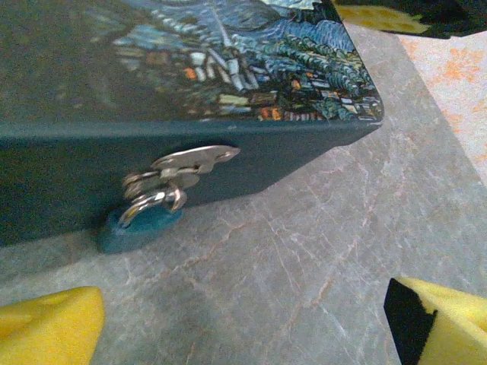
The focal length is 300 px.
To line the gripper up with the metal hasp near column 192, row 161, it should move 0.013 m left and 0.045 m up.
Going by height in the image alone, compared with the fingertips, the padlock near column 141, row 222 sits higher.
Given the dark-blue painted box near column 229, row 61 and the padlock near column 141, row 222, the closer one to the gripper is the padlock.
